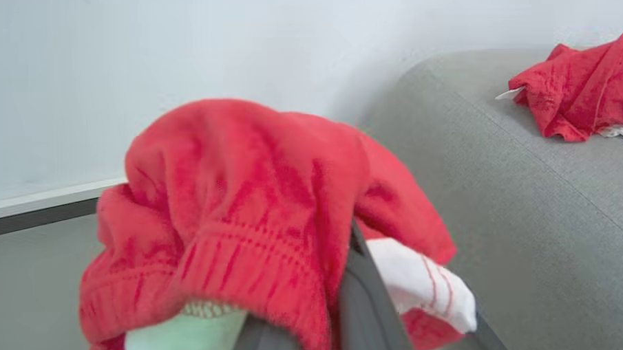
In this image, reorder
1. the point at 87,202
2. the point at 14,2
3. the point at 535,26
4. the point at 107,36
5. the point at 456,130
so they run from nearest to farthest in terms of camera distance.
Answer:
the point at 14,2 → the point at 107,36 → the point at 456,130 → the point at 87,202 → the point at 535,26

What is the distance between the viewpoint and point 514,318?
442mm

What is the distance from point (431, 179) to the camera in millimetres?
525

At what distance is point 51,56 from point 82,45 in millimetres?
39

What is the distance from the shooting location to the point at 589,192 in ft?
1.248

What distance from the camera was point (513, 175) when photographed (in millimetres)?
429

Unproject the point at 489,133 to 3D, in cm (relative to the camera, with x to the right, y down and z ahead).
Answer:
(24.5, -5.7, 46.1)

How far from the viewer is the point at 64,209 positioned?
0.557m

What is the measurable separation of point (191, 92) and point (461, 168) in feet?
1.404

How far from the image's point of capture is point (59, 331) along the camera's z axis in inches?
18.44

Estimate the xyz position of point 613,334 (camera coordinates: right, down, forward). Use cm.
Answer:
(32.9, 17.4, 34.7)

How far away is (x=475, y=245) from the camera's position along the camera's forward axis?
1.562 ft

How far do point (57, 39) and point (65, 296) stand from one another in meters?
0.375

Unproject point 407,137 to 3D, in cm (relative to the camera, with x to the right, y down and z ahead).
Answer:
(15.9, -6.3, 56.0)

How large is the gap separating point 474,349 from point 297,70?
571 mm

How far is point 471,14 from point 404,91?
32.3 centimetres

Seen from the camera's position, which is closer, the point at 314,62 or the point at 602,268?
the point at 602,268

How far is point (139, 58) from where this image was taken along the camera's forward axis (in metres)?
0.464

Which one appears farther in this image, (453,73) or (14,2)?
(453,73)

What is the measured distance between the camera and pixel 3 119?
42.8 cm

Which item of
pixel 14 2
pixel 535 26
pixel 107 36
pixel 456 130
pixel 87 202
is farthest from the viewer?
pixel 535 26

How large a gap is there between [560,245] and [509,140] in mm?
144

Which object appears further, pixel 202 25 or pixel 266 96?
pixel 266 96
